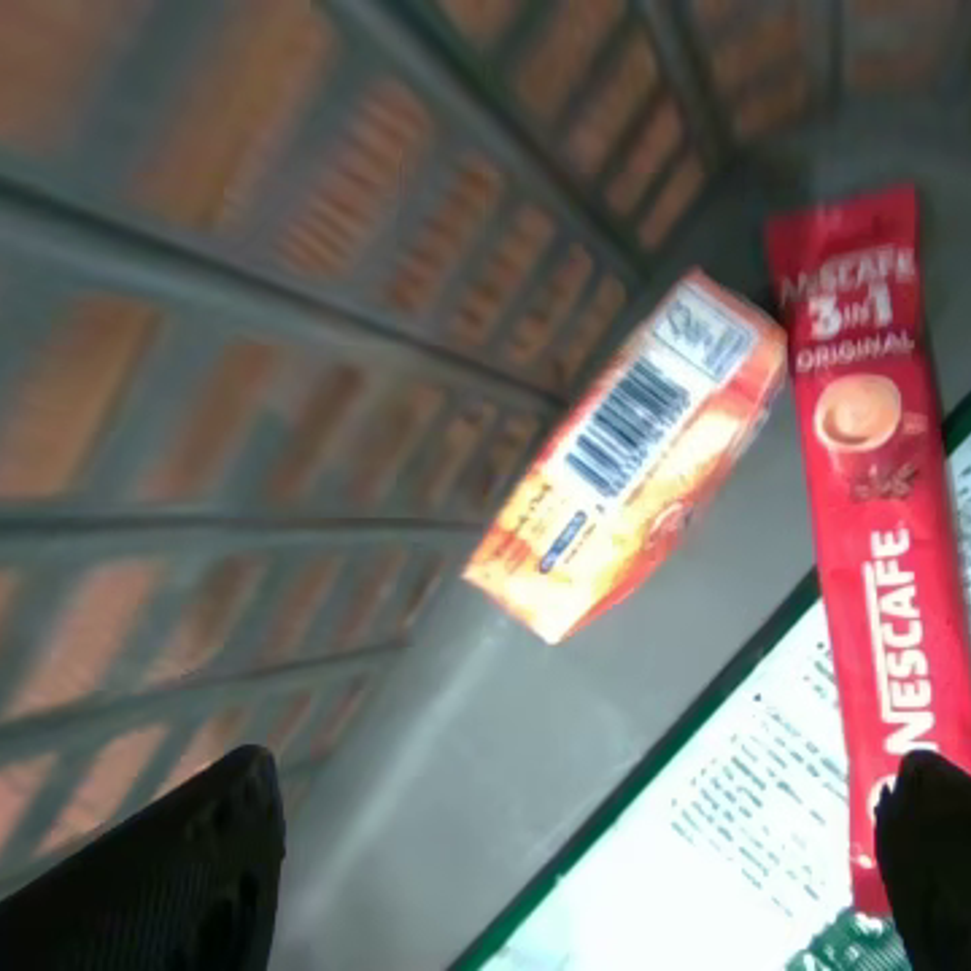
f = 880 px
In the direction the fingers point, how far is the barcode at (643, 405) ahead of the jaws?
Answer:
Around 9 cm to go.
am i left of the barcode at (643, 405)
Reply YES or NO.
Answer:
YES
